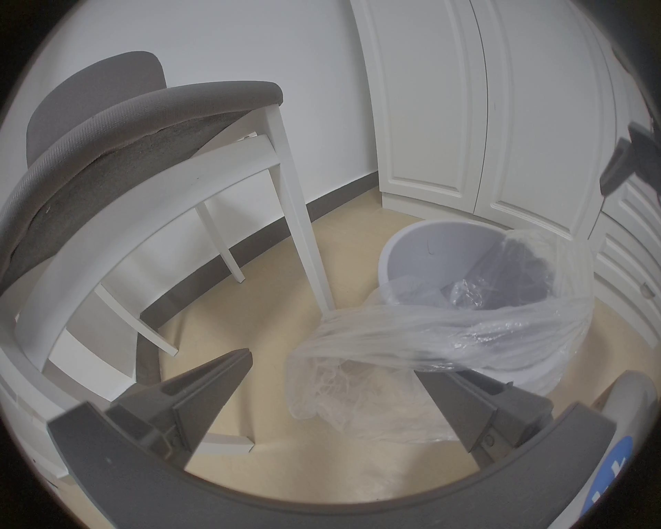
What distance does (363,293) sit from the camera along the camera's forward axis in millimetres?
464

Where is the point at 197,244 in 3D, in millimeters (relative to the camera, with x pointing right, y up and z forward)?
(-447, 72, 513)

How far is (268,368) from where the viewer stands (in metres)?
0.354

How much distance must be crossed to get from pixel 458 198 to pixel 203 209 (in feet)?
2.602

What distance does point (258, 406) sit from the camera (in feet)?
0.955

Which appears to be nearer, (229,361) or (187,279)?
(229,361)

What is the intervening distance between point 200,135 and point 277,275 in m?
0.466

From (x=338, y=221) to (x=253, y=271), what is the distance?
16.30 inches

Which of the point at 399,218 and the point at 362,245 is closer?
the point at 362,245

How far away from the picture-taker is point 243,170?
154mm

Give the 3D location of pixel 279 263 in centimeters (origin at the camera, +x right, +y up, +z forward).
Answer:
(-18.2, 0.5, 62.7)

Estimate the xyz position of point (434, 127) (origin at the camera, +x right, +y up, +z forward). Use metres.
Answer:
(0.327, 0.432, 0.425)

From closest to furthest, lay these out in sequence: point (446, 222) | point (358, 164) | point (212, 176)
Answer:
point (212, 176)
point (446, 222)
point (358, 164)

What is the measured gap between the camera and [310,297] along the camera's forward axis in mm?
490

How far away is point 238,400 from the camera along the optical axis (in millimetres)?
301

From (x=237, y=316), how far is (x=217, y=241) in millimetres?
230

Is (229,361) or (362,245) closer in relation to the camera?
(229,361)

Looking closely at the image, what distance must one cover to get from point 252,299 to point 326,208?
54.8 centimetres

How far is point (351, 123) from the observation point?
73.0cm

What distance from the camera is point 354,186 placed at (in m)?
0.922

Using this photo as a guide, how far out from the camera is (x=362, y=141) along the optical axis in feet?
2.703

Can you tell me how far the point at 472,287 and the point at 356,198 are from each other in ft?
2.693

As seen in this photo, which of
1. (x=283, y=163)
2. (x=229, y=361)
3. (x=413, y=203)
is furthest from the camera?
(x=413, y=203)
